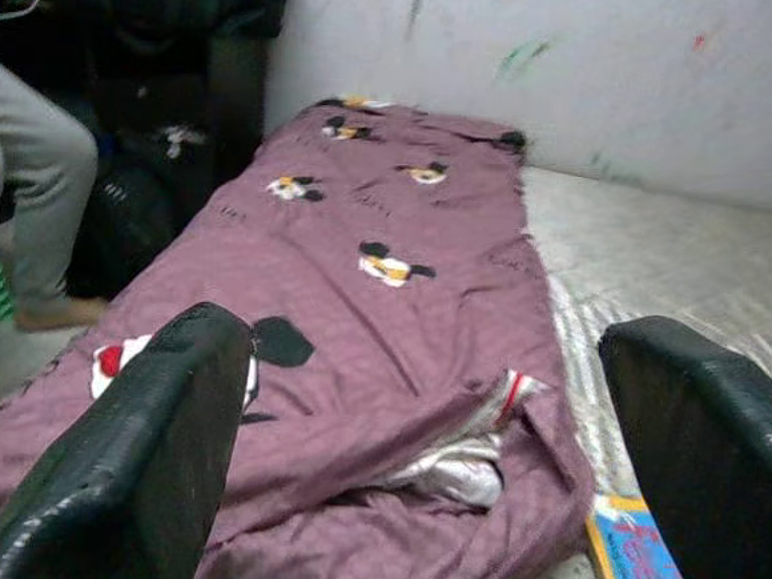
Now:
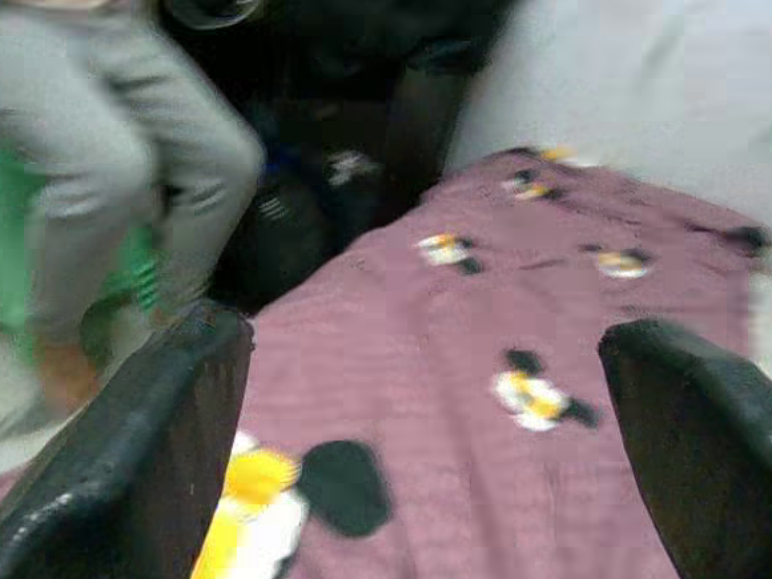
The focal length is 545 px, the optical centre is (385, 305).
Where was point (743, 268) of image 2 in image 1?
[512, 162]
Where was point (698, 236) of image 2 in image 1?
[477, 145]
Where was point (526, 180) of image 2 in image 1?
[337, 125]
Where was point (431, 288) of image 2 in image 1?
[289, 216]
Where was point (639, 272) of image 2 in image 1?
[441, 178]
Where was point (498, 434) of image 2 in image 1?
[369, 293]
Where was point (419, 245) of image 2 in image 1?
[267, 189]
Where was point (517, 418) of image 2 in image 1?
[379, 282]
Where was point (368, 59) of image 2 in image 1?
[175, 35]
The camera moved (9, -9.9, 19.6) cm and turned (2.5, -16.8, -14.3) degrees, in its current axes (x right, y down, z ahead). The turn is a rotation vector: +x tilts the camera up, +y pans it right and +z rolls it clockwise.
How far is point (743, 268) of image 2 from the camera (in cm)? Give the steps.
Match in image 1: (512, 162)
Lens distortion: small
With the camera's turn undone = (512, 162) rotated by (-2.5, 16.8, 14.3) degrees = (729, 231)
Disparity in y = 231 − 268 = -37 px
Pixels from centre = 231 − 305 = -74 px
Depth = (focal length × move down − pixels from centre × move ahead) / disparity = (545 × (-9.9) − (-74) × 19.6) / (-37) = (-5395.5 − (-1450.4)) / (-37) = -3945.1 / (-37) = 106.6 cm
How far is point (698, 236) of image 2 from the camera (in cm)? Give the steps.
Match in image 1: (477, 145)
Lens distortion: small
With the camera's turn undone = (477, 145) rotated by (-2.5, 16.8, 14.3) degrees = (691, 206)
Disparity in y = 206 − 236 = -30 px
Pixels from centre = 206 − 305 = -99 px
Depth = (focal length × move down − pixels from centre × move ahead) / disparity = (545 × (-9.9) − (-99) × 19.6) / (-30) = (-5395.5 − (-1940.4)) / (-30) = -3455.1 / (-30) = 115.2 cm
